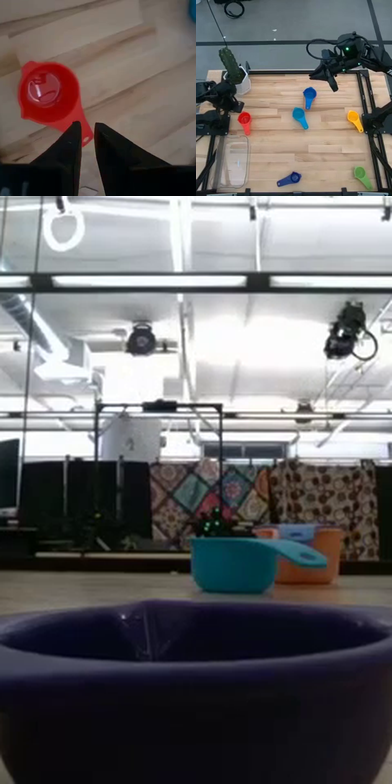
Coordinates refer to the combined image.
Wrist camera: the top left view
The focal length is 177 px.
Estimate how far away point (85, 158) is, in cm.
30.3
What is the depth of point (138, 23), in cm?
27.8
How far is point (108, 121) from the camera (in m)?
0.303
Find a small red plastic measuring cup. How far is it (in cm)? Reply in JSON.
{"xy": [49, 95], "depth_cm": 24.6}
